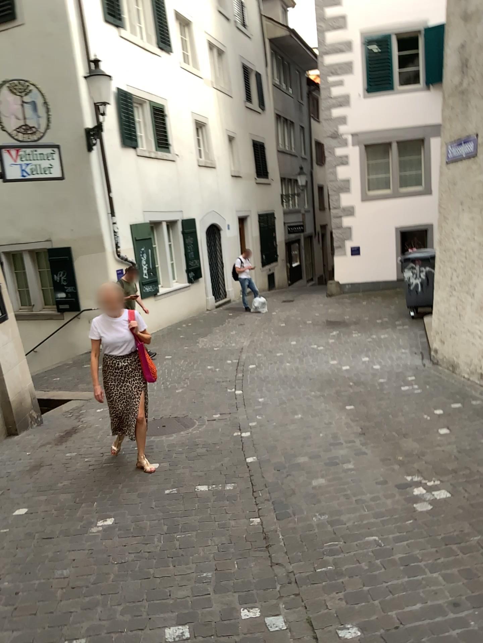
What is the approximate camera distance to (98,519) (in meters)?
3.58

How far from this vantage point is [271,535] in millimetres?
3189

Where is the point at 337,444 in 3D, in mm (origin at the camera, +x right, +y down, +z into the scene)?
(812, 1074, 4609)

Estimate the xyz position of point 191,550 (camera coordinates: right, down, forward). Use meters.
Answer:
(-0.29, 1.32, 3.08)

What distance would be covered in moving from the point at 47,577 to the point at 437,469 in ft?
8.58

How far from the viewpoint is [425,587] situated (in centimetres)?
249

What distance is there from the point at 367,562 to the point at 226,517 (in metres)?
1.04

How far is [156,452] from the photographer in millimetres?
4863

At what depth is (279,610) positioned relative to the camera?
2.47m

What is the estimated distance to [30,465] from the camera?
15.9ft

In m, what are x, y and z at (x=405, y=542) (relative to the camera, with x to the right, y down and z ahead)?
(0.88, 1.21, 2.90)

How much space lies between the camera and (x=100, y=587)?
9.05 feet

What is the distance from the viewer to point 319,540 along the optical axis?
121 inches

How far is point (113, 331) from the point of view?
4.48 metres
